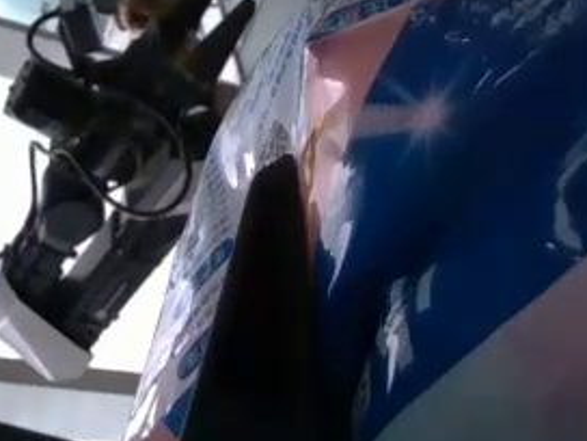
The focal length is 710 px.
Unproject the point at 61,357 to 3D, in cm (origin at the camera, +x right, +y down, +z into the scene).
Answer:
(-24.0, 14.2, 71.2)

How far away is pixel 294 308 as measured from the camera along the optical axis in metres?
0.088

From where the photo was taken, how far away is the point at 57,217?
633 millimetres

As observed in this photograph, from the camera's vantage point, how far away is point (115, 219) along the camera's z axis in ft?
2.116

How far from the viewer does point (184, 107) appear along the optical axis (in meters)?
0.585

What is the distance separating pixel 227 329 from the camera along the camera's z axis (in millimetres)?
88

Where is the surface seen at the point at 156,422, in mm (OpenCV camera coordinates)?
(-24, 35, 120)

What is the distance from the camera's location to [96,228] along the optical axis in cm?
64.5

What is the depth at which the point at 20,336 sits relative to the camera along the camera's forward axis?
683 millimetres

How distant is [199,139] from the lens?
59.6cm

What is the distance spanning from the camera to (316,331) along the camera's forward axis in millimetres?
86

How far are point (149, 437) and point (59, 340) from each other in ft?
2.051

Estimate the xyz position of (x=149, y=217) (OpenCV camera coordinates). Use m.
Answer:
(-0.129, -0.002, 0.623)
